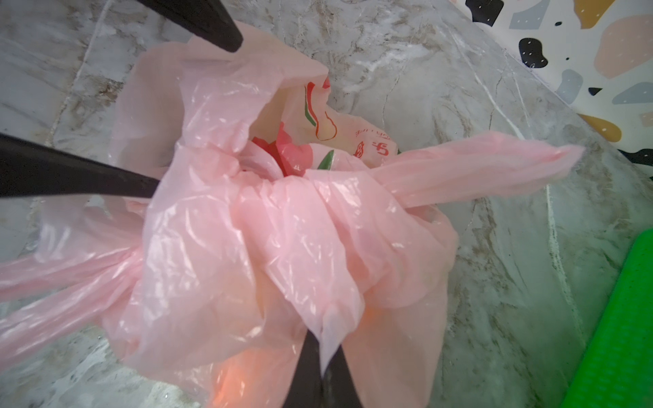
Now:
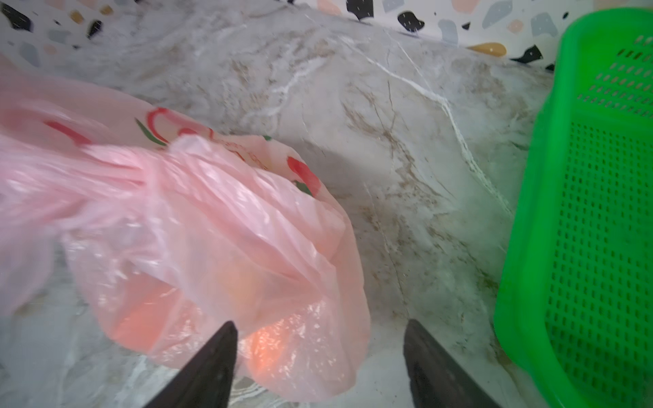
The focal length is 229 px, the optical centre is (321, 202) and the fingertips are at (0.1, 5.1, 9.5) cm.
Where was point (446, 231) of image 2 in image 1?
[509, 329]
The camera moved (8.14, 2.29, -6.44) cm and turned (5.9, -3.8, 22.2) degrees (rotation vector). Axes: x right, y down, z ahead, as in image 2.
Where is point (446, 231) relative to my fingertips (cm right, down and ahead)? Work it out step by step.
Same point in image 1: (509, 329)
Lens distortion: small
With the camera's turn undone = (509, 329) rotated by (-5.9, 3.8, -22.2) degrees = (590, 275)
Shift in x = 590 - 446 = 144 px
Pixels from centre = 590 - 321 = 269 px
Depth = (focal length * move right - pixels from centre * move ahead) / shift = (229 * 8.14 - 269 * (-6.44)) / 144 = (1864.06 - (-1732.36)) / 144 = 3596.42 / 144 = 25.0 cm
Right of the camera ~ 13.7 cm
Down from the camera ~ 2.9 cm
From the fingertips = (right, down, depth) - fingertips = (13.7, 2.9, 25.0) - (0.1, 5.1, 9.5) = (13.6, -2.2, 15.5) cm
Between the fingers? no
